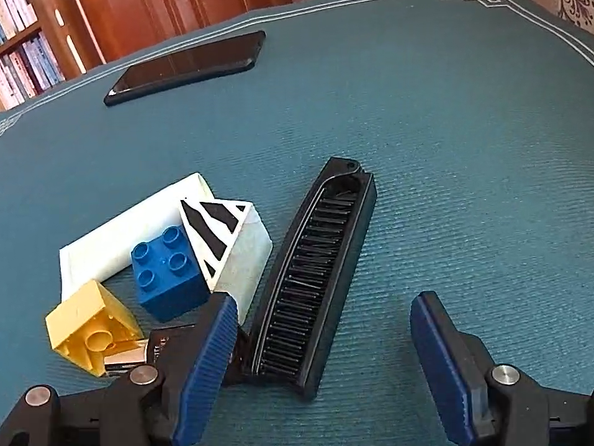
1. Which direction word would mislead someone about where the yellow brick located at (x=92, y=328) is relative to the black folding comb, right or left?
right
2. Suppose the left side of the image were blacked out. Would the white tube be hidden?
yes
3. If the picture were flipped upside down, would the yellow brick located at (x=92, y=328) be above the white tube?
yes
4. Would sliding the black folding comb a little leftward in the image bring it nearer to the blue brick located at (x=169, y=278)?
yes
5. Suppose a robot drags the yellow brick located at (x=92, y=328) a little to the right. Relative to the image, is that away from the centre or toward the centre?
toward the centre
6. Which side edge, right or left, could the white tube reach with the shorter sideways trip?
left
